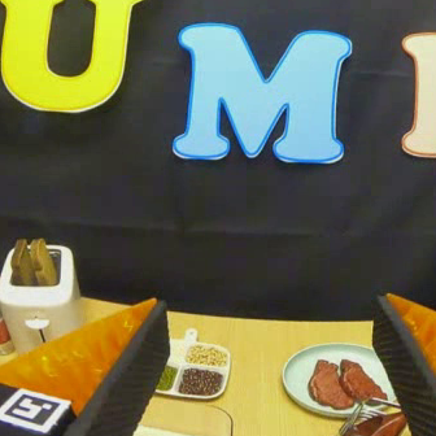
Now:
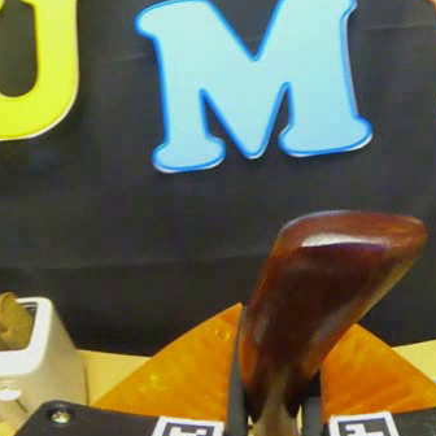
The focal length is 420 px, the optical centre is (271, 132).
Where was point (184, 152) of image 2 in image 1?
[198, 144]
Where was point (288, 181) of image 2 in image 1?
[274, 179]
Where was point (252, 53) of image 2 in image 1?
[265, 77]
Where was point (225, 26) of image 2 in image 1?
[248, 51]
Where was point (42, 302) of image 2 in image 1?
[64, 250]
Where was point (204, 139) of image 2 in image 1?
[215, 136]
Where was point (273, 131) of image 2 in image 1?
[269, 139]
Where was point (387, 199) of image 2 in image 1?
[346, 204]
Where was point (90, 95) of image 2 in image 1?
[128, 86]
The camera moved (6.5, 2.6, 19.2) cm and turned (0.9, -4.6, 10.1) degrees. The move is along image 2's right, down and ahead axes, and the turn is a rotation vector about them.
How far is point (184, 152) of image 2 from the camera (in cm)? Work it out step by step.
Same point in image 1: (198, 144)
Lens distortion: small
Without the rotation = (198, 144) rotated by (-0.9, 4.6, -10.1) degrees = (236, 160)
Disparity in x = 236 - 184 = 52 px
Pixels from centre = 236 - 271 = -35 px
Depth = (focal length * move right - pixels from centre * move ahead) / disparity = (420 * 6.5 - (-35) * 19.2) / 52 = (2730 - (-672)) / 52 = 3402 / 52 = 65.4 cm
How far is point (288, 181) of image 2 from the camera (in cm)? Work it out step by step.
Same point in image 1: (274, 179)
Lens distortion: too large to triangulate
Depth by eye: about 66.8 cm
